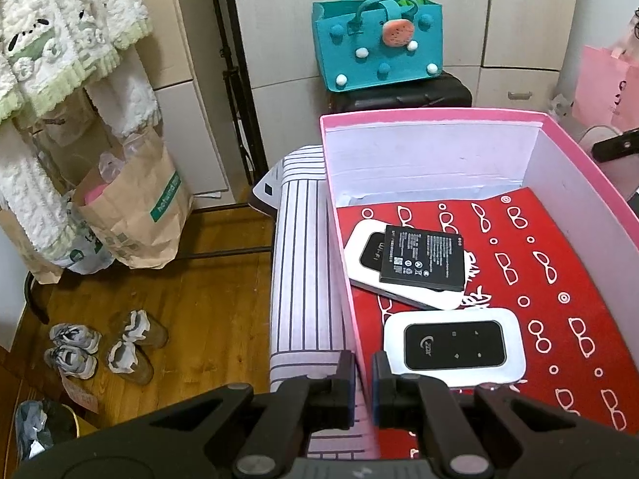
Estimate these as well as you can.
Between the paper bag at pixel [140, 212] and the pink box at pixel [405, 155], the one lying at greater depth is the paper bag.
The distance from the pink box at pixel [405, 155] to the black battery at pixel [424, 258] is 0.096 m.
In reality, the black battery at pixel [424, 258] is 0.063 m wide.
